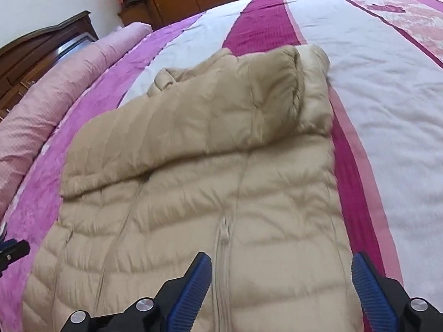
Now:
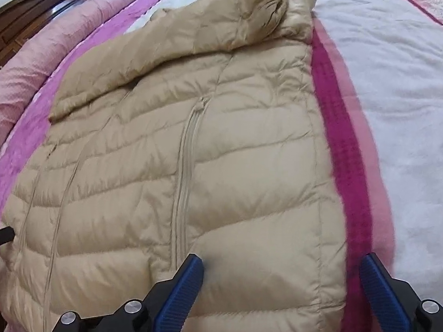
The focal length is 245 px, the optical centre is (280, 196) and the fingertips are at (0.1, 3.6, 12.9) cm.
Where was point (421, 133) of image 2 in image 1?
out of view
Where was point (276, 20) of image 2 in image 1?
[294, 115]
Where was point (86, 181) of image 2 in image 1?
[118, 304]
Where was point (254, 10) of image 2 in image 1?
[268, 99]
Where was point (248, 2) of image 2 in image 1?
[261, 88]
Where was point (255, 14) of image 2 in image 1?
[270, 105]
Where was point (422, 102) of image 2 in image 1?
out of view
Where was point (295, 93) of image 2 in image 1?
[322, 219]
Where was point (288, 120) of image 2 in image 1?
[318, 257]
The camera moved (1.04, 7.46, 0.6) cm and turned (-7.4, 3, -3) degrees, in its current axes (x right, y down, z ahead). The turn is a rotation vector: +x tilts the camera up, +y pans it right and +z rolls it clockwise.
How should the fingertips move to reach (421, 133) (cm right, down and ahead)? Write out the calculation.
Same point in image 1: out of view, so can't triangulate
Estimated depth: about 15.3 cm
Right of the camera: about 10.3 cm
Down from the camera: about -4.6 cm
Offset = (right, down, depth) - fingertips = (10.3, -4.6, 15.3) - (0.1, 3.6, 12.9) = (10.2, -8.2, 2.4) cm
If I closed now, would that point be between the fingertips? no
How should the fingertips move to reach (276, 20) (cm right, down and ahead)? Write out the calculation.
Same point in image 1: (294, 115)
Lens distortion: too large to triangulate
Estimated depth: about 20.1 cm
Right of the camera: about -0.4 cm
Down from the camera: about -17.8 cm
Offset = (right, down, depth) - fingertips = (-0.4, -17.8, 20.1) - (0.1, 3.6, 12.9) = (-0.5, -21.4, 7.2) cm
If I closed now, would that point be between the fingertips? no
